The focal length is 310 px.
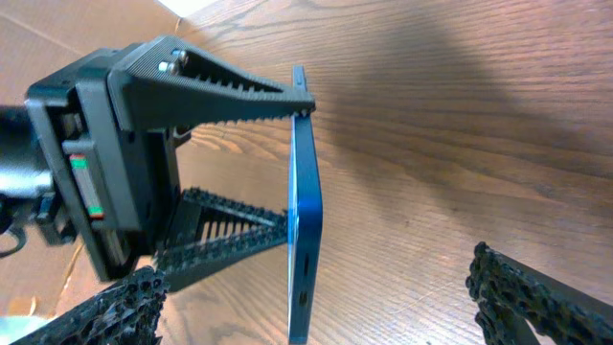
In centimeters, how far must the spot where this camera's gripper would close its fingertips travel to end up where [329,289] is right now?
19.1

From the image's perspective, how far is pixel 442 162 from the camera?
244 mm

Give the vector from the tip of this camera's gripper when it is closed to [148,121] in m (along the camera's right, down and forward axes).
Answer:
(-0.052, -0.052, 0.010)

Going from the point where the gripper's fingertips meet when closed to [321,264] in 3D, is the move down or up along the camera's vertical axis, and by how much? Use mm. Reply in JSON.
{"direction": "down", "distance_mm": 51}

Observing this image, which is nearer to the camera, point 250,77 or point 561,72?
point 250,77

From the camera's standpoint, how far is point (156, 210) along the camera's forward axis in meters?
0.17

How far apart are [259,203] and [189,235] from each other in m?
0.20

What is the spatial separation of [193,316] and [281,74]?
33.4 centimetres

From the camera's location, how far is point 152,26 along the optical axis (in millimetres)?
778

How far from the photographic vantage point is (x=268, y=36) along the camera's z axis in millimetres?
487

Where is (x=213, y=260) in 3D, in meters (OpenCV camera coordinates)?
(-0.046, 0.046, 0.159)

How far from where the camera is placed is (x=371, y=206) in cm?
27.3

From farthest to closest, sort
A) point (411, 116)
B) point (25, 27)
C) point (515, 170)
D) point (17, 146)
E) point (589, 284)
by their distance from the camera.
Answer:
point (25, 27) > point (411, 116) > point (515, 170) > point (589, 284) > point (17, 146)

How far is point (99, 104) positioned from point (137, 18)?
2.695ft

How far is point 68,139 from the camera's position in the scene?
10.3 cm

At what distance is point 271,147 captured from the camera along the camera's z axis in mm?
391

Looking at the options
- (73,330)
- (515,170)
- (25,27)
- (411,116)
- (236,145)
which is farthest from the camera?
(25,27)

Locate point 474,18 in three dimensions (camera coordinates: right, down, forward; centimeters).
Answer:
(14.8, -13.2, 26.7)

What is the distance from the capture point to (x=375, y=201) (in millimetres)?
271

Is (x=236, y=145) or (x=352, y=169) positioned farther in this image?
(x=236, y=145)

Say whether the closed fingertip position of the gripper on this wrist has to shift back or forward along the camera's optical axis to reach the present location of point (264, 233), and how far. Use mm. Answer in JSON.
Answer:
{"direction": "forward", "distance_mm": 81}

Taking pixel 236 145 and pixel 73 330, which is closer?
pixel 73 330

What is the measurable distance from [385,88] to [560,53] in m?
0.13

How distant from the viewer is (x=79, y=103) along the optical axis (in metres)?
0.10

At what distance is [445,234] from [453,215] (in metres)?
0.01

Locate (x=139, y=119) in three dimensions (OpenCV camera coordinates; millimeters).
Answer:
(-55, -17, 103)

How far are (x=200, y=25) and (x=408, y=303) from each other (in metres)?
0.72
